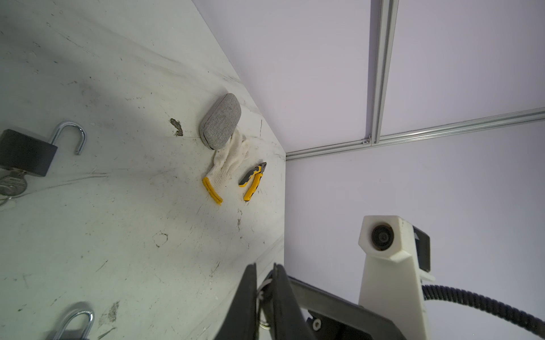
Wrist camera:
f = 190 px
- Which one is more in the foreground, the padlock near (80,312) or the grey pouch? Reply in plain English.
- In this photo, of the padlock near (80,312) and the grey pouch, the one closer to the camera is the padlock.
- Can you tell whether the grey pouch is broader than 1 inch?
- Yes
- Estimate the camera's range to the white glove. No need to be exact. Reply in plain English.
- The camera is separated from the white glove by 17 inches.
